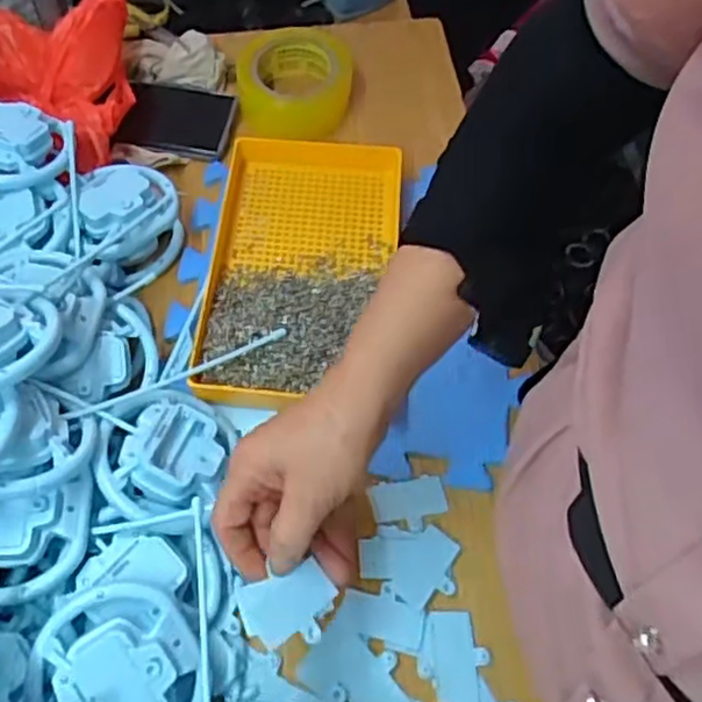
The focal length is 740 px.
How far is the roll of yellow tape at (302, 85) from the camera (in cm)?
71.5
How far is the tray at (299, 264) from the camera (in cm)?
59.6
